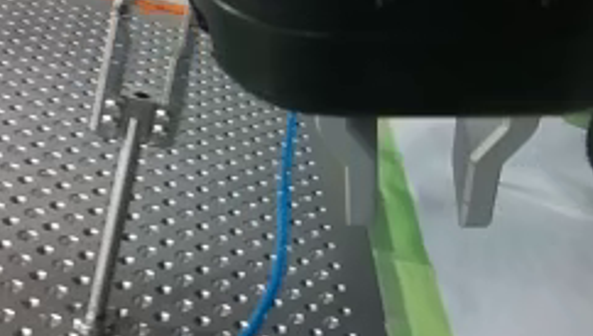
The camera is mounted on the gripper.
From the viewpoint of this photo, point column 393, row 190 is 553 mm away.
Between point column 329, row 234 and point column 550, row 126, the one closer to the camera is point column 329, row 234.
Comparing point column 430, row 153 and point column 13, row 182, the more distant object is point column 430, row 153.
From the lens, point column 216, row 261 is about 428 mm away.
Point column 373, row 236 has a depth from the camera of 491 mm.
